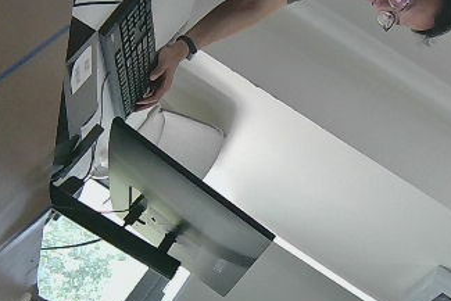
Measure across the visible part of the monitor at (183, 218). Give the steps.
Real span ≈ 31.5 cm
Edge pixels: (108, 162), (249, 267)
Span in the image = sqrt((249 - 108)^2 + (267 - 162)^2) = 176 px
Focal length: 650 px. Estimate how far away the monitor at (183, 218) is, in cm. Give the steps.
Depth = focal length * real span / span in the image = 650 * 31.5 / 176 = 116.3 cm
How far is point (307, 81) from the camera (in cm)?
245.8
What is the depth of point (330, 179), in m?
2.54
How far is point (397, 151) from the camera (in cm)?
241.3
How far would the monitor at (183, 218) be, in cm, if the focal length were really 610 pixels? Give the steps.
Depth = focal length * real span / span in the image = 610 * 31.5 / 176 = 109.2 cm
